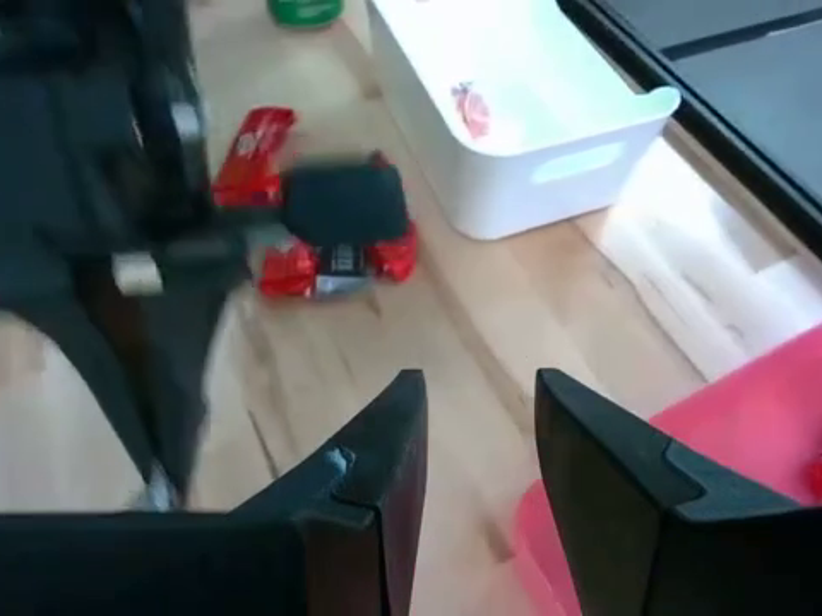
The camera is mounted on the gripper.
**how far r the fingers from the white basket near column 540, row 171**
21.7 centimetres, roughly.

